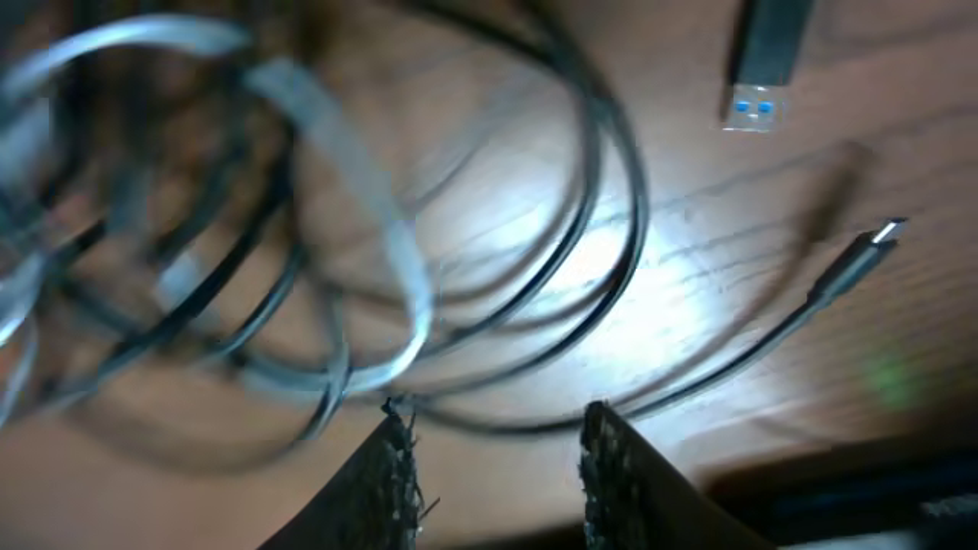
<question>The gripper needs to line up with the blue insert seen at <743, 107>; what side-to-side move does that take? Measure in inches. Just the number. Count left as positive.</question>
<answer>-2.9</answer>
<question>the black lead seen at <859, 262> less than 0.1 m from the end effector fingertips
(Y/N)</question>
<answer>N</answer>
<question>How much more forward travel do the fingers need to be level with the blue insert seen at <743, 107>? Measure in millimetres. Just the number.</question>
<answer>76</answer>
